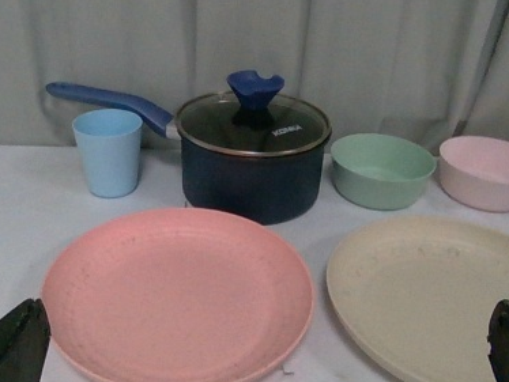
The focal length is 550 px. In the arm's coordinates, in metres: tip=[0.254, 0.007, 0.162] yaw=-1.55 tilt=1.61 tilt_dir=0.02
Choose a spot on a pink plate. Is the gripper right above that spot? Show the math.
Pink plate: pixel (173, 303)
Where the gripper would land: below the picture
Error right in the picture ≈ -0.029 m
Error up in the picture ≈ 0.287 m
Picture right, in the arm's axes = (cos(yaw), sin(yaw)) = (cos(-1.55), sin(-1.55)) = (0.021, -1.000)
Picture up, in the arm's axes = (-sin(yaw), cos(yaw)) = (1.000, 0.021)
Move = error right × picture right + error up × picture up = -0.029 × (0.021, -1.000) + 0.287 × (1.000, 0.021) = (0.286, 0.035) m
Target = tip + move = (0.254, 0.007) + (0.286, 0.035) = (0.540, 0.042) m
Length of the move = √(0.286² + 0.035²) = 0.288 m
Lined up (within 0.02 m)? 0.288 ≥ 0.02, so no
